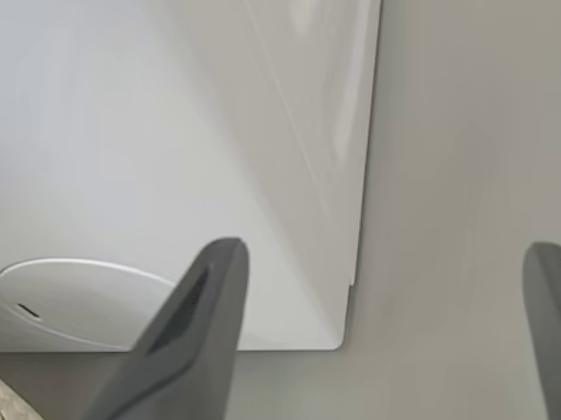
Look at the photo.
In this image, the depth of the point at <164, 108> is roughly 0.221m.
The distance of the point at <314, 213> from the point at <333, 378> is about 0.108m.
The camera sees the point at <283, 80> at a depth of 0.282m.
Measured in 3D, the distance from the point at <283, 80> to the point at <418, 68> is 0.243m.
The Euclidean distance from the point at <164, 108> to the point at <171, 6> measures 0.038m.
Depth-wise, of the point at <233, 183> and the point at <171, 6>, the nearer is the point at <171, 6>.
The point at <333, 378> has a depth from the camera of 0.388m.
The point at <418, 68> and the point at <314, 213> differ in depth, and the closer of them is the point at <314, 213>.
